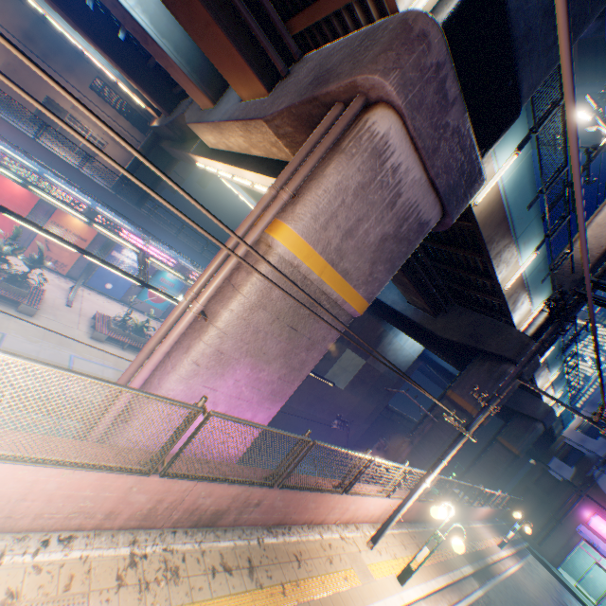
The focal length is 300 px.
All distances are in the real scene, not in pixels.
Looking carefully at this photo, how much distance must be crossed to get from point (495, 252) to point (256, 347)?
9.29 metres

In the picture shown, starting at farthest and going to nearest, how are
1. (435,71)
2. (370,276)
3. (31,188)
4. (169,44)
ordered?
(31,188)
(169,44)
(370,276)
(435,71)

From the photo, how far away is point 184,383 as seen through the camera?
19.1 ft

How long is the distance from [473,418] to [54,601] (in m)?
8.82

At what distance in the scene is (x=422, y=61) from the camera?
17.0ft

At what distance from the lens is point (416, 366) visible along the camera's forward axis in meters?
34.1

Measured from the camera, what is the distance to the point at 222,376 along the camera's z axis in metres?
6.17

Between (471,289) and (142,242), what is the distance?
16170 millimetres

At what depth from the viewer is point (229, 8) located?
6938mm

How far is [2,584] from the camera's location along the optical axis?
125 inches

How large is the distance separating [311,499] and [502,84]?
9.90 m

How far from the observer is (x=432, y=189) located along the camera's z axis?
672 centimetres

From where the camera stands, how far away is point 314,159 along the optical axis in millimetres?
5551

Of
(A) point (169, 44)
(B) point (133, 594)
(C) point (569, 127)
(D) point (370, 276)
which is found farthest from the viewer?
(A) point (169, 44)

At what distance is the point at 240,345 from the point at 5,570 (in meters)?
3.97

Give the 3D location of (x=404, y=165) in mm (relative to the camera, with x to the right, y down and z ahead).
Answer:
(2033, -2751, 6051)

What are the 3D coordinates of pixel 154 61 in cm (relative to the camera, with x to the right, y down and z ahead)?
(-860, -1404, 1758)

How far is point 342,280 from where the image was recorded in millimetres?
6578

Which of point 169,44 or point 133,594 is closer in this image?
point 133,594

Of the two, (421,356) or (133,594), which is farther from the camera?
(421,356)

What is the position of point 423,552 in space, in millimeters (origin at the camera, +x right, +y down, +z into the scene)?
(3145, 6501, 7895)

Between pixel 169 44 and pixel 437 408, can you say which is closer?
pixel 169 44

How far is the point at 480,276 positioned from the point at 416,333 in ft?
23.9
